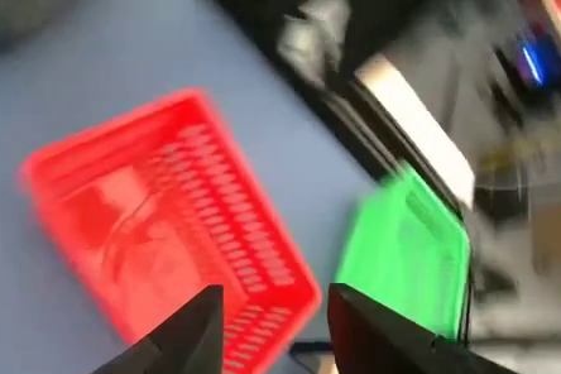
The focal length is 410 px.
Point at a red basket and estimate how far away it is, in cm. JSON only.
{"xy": [159, 216], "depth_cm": 25.8}
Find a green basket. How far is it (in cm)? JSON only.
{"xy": [406, 254], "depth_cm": 42.5}
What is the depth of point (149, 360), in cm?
6.5
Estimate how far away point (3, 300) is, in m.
0.203
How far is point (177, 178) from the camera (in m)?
0.269
